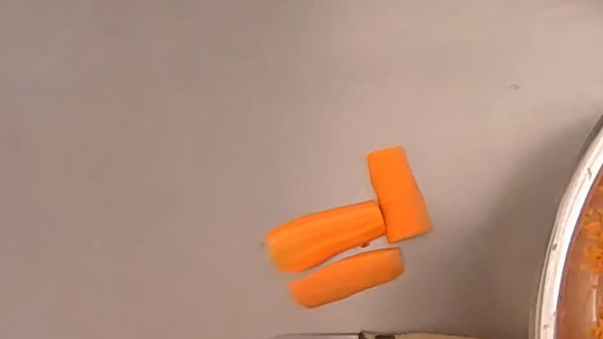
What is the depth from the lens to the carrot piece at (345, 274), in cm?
31.7
